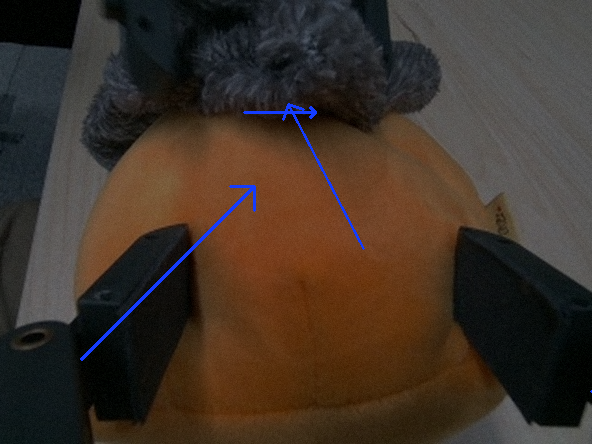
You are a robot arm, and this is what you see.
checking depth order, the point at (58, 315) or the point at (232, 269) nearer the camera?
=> the point at (232, 269)
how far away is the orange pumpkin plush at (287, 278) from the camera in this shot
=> 82 mm
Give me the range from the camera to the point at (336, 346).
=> 82 mm
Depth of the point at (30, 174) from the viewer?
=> 1061 mm
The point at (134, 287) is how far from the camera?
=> 62 mm
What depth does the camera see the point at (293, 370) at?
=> 81 mm
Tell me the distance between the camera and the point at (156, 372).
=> 69 mm
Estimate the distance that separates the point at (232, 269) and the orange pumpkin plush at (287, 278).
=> 12 mm
